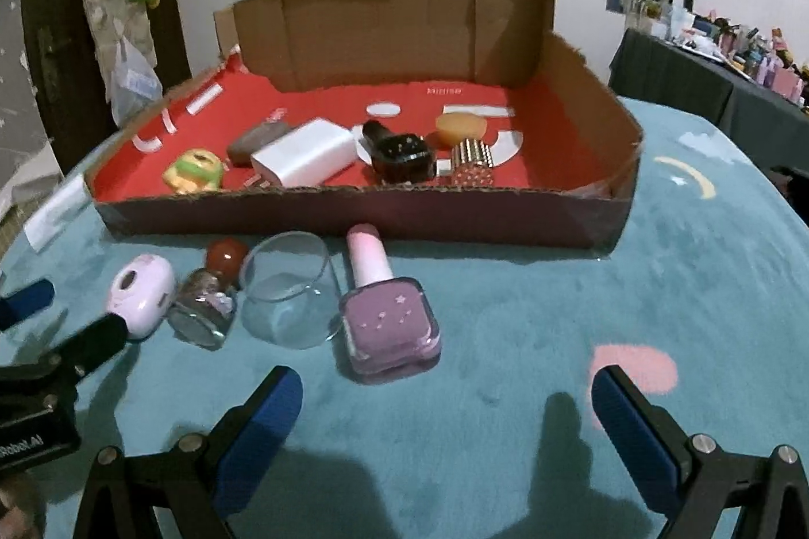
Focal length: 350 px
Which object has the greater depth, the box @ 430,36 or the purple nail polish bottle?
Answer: I think the box.
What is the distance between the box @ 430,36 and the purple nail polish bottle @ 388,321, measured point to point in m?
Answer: Approximately 0.320 m.
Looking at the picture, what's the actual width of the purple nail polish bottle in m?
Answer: 0.033 m
